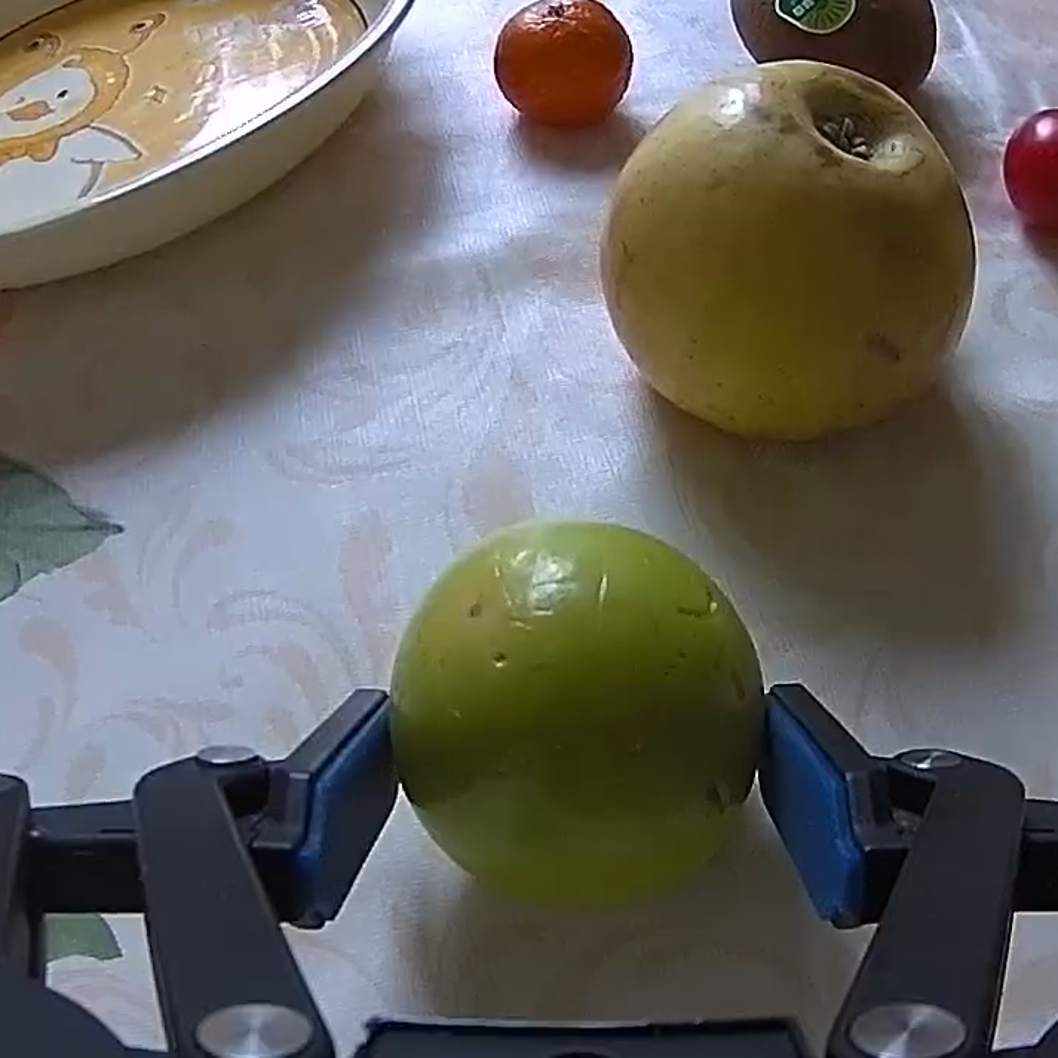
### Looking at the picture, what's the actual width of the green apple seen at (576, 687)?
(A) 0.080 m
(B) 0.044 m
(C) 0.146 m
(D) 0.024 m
(B) 0.044 m

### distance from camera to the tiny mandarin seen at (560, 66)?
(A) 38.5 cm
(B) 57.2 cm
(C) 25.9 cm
(C) 25.9 cm

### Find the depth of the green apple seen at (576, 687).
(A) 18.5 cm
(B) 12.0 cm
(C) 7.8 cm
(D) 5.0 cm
(B) 12.0 cm

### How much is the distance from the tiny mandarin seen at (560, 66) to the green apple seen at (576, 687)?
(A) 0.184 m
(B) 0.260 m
(A) 0.184 m

